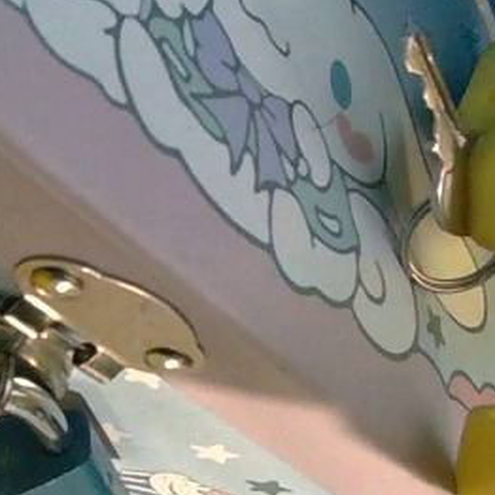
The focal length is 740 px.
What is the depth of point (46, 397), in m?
0.082
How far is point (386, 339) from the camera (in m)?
0.090
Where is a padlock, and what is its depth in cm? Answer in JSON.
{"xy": [16, 484], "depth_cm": 8.3}
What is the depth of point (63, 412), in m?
0.088
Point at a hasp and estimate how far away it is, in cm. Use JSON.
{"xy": [106, 316], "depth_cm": 6.9}
